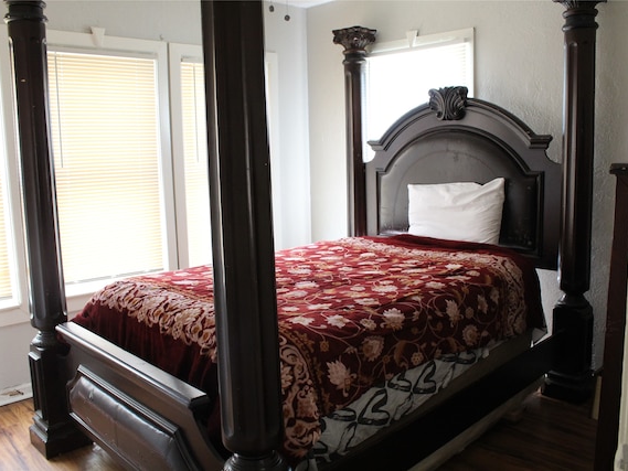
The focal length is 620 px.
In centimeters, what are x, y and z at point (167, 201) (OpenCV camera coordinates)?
(-103, -24, 434)

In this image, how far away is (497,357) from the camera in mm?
3051

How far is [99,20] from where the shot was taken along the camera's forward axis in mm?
3918

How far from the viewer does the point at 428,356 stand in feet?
8.26

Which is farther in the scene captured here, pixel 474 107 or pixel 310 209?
pixel 310 209

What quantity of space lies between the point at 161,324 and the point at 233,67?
123 centimetres

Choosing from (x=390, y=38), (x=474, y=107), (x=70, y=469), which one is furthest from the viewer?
(x=390, y=38)

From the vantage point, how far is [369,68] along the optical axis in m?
4.58

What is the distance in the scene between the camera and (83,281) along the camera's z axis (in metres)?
4.05

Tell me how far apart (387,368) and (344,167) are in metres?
2.75

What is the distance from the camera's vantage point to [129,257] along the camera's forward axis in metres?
4.24

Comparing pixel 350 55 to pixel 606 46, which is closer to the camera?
pixel 606 46

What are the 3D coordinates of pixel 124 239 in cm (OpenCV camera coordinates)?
(-129, 3, 420)

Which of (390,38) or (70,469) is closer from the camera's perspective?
(70,469)

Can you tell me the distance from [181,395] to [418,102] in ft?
9.61

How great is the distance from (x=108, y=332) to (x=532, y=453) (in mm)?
2003

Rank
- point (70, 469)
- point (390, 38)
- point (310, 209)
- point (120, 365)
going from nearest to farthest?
1. point (120, 365)
2. point (70, 469)
3. point (390, 38)
4. point (310, 209)

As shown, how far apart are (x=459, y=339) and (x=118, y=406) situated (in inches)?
56.6

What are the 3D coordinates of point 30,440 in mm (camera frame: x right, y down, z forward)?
(-1432, 1037, 3113)

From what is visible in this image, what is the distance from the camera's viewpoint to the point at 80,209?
400 cm

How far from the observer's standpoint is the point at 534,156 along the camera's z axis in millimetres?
3476

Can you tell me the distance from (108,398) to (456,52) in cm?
299

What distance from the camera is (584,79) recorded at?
3.19 metres
